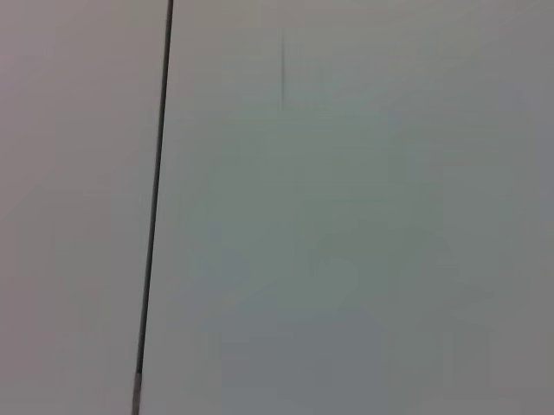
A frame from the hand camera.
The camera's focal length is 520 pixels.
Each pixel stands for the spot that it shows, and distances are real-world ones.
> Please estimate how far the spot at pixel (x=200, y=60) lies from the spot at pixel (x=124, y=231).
roughly 0.150 m
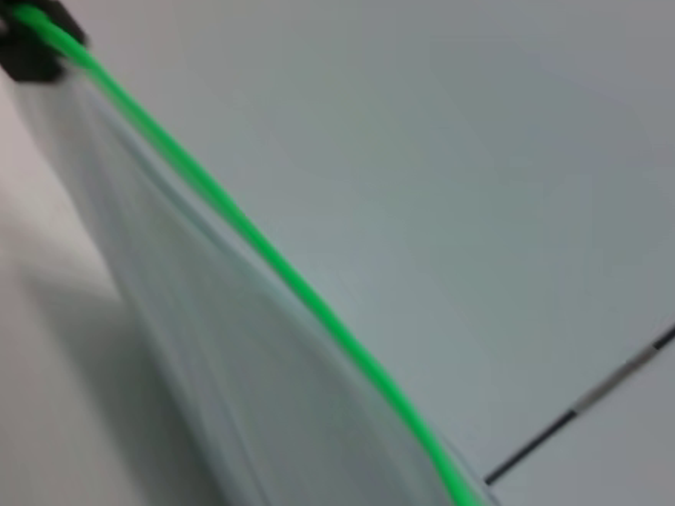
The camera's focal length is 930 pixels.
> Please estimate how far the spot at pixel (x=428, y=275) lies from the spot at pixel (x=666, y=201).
roughly 0.122 m
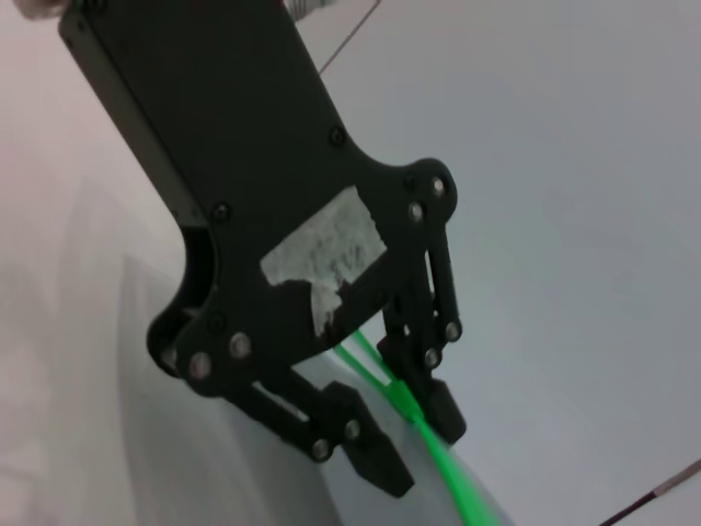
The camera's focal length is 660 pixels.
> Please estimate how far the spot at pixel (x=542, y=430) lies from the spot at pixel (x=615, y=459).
roughly 0.050 m
